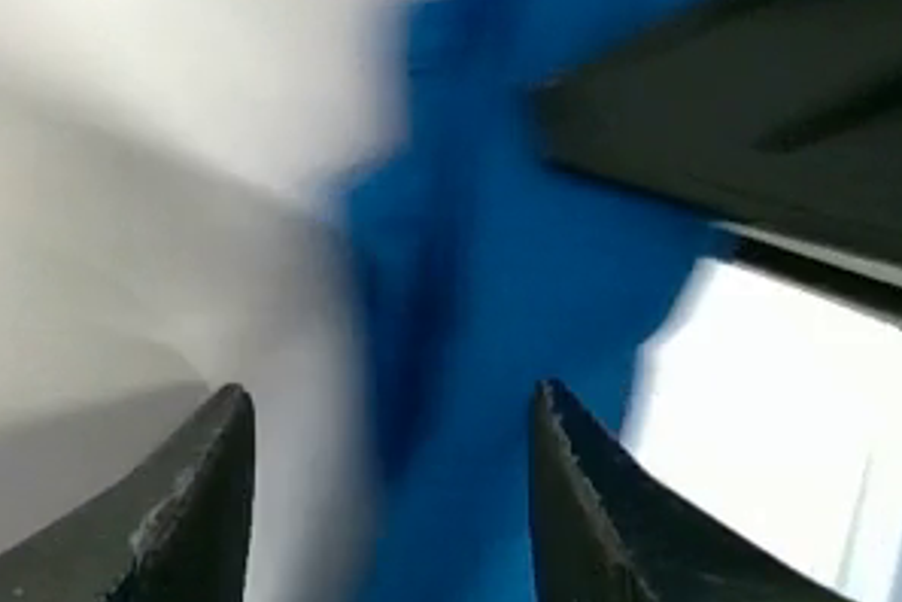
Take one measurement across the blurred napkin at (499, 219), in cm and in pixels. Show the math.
Actual size: about 4.9 cm
Opposite edges: (358, 175), (688, 279)
Size in pixels = sqrt((688 - 358)^2 + (279 - 175)^2) = 346 px
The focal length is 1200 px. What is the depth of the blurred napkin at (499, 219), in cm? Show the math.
Depth = focal length * actual size / size in pixels = 1200 * 4.9 / 346 = 17.0 cm
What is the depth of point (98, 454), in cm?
13.7
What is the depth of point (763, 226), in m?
0.15
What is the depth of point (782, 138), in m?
0.15
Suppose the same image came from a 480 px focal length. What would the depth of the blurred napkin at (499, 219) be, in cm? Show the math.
Depth = focal length * actual size / size in pixels = 480 * 4.9 / 346 = 6.8 cm
